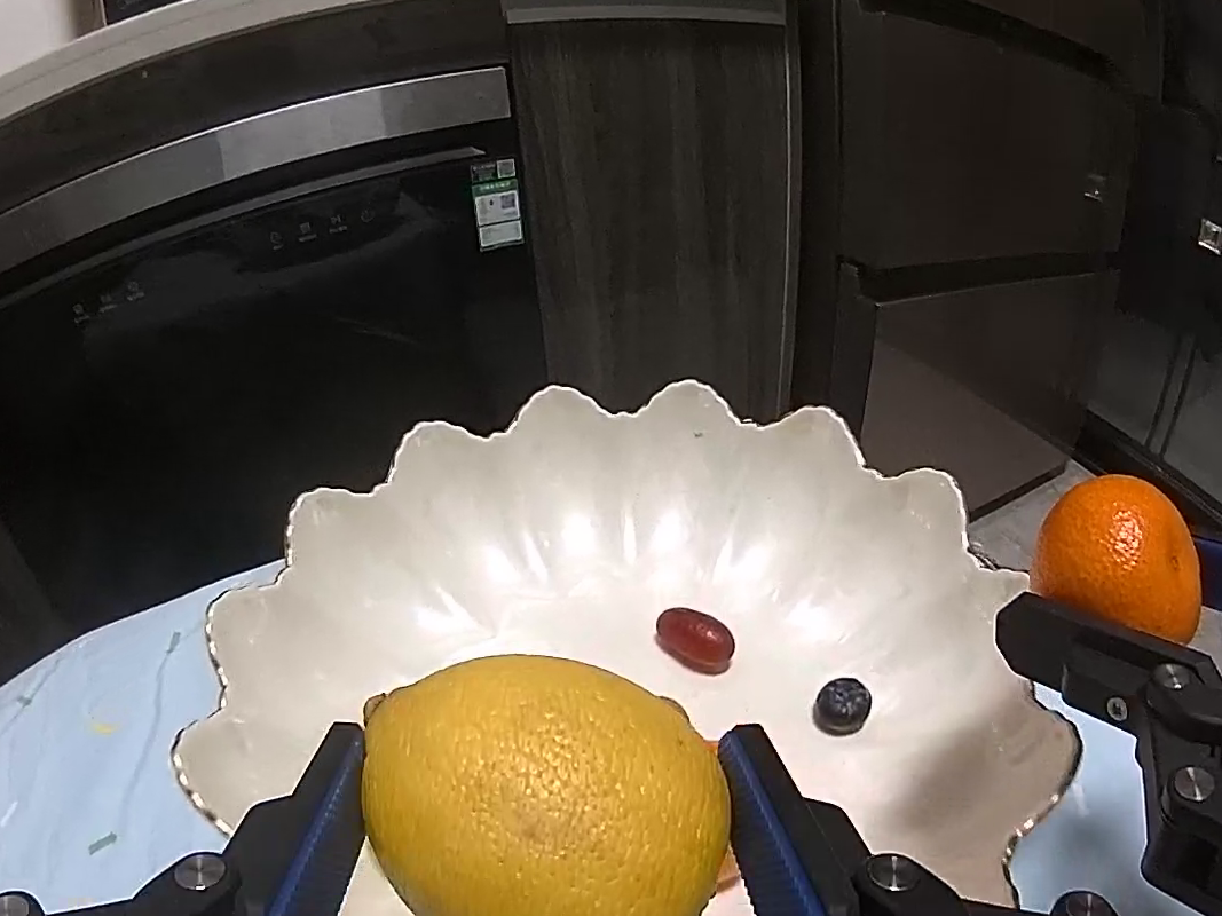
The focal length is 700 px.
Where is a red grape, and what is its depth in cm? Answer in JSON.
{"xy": [693, 636], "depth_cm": 26.3}
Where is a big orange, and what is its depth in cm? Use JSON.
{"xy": [1120, 551], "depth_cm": 10.6}
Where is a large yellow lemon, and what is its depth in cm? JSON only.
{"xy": [548, 814], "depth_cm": 8.5}
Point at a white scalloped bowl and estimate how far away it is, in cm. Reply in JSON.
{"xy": [611, 511], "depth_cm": 32.0}
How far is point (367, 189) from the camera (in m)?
0.536
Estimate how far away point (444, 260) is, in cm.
60.4
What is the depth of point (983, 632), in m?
0.210
